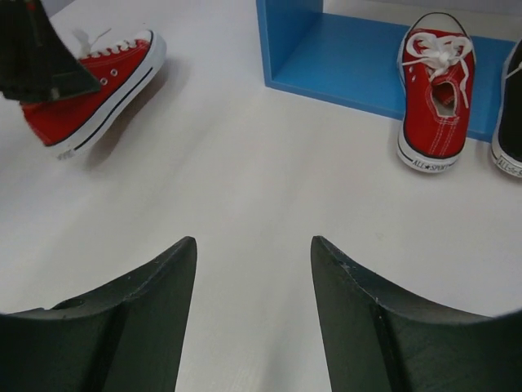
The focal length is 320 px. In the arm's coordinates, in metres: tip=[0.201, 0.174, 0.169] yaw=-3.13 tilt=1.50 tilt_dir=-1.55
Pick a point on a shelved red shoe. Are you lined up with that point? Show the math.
Shelved red shoe: pixel (432, 90)
Going straight down, the gripper lands at: (274, 329)
Error right in the picture ≈ 0.184 m
Error up in the picture ≈ 0.229 m
Picture right, in the arm's axes = (cos(yaw), sin(yaw)) = (cos(-3.13), sin(-3.13)) = (-1.000, -0.012)
Picture up, in the arm's axes = (-sin(yaw), cos(yaw)) = (0.012, -1.000)
Move = error right * picture right + error up * picture up = 0.184 * (-1.000, -0.012) + 0.229 * (0.012, -1.000) = (-0.181, -0.231) m
New position = tip + move = (0.201, 0.174) + (-0.181, -0.231) = (0.020, -0.057) m
Distance to move = sqrt((-0.181)^2 + (-0.231)^2) = 0.293 m
Lined up (within 0.02 m)? 0.293 >= 0.02, so no
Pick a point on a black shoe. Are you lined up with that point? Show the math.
Black shoe: pixel (510, 122)
Going straight down, the gripper lands at: (274, 329)
Error right in the picture ≈ 0.247 m
Error up in the picture ≈ 0.177 m
Picture right, in the arm's axes = (cos(yaw), sin(yaw)) = (cos(-3.13), sin(-3.13)) = (-1.000, -0.012)
Picture up, in the arm's axes = (-sin(yaw), cos(yaw)) = (0.012, -1.000)
Move = error right * picture right + error up * picture up = 0.247 * (-1.000, -0.012) + 0.177 * (0.012, -1.000) = (-0.245, -0.180) m
New position = tip + move = (0.201, 0.174) + (-0.245, -0.180) = (-0.044, -0.006) m
Distance to move = sqrt((-0.245)^2 + (-0.180)^2) = 0.304 m
Lined up (within 0.02 m)? 0.304 >= 0.02, so no
